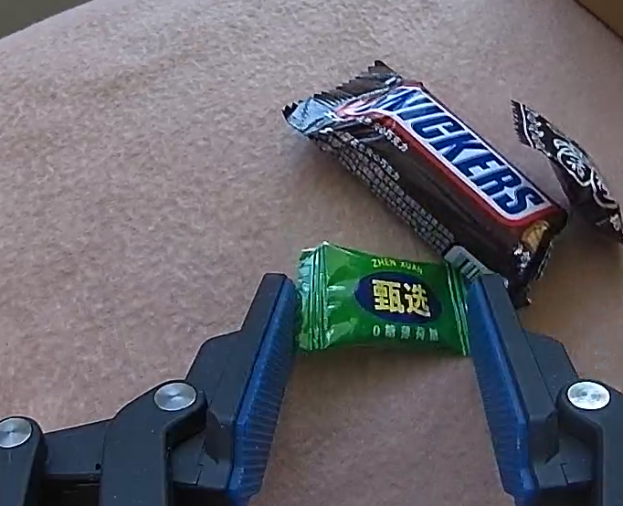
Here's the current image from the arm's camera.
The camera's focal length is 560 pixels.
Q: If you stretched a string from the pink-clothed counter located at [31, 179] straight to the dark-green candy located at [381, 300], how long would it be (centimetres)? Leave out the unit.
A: 9.3
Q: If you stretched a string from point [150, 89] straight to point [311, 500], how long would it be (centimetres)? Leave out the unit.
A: 11.4
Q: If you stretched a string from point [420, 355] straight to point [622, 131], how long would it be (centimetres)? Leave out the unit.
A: 11.1
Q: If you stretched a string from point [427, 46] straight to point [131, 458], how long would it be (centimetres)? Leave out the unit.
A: 15.2
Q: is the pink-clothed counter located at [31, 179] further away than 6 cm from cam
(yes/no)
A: Yes.
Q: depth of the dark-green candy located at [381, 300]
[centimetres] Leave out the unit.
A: 12.6
